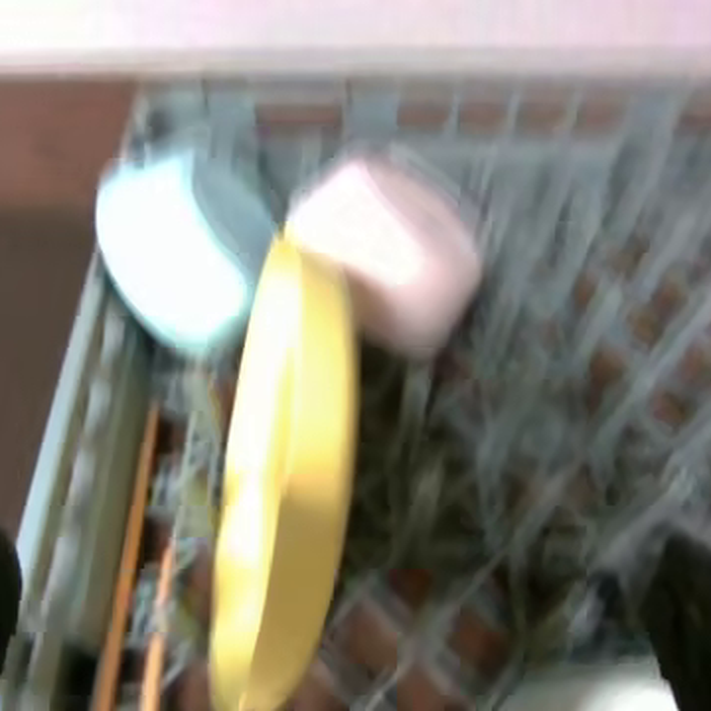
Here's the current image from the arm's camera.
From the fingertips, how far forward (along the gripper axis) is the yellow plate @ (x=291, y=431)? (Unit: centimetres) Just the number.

8.2

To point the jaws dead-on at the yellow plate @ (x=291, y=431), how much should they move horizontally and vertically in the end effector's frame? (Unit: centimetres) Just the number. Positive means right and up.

[-1.1, -2.3]

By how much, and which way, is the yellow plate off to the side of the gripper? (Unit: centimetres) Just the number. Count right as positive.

-1.1

